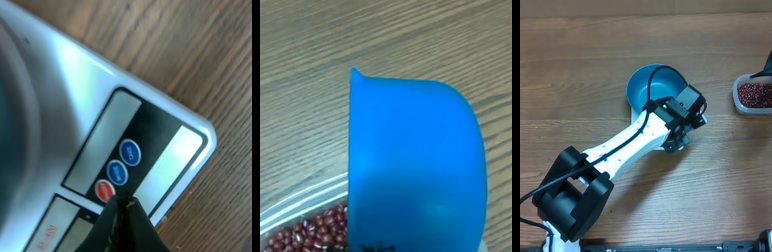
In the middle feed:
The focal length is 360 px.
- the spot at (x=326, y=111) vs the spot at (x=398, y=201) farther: spot at (x=326, y=111)
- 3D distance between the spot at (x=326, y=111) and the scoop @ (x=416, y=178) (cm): 22
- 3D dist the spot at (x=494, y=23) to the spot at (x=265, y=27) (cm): 21
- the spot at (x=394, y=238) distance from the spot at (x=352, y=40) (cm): 26
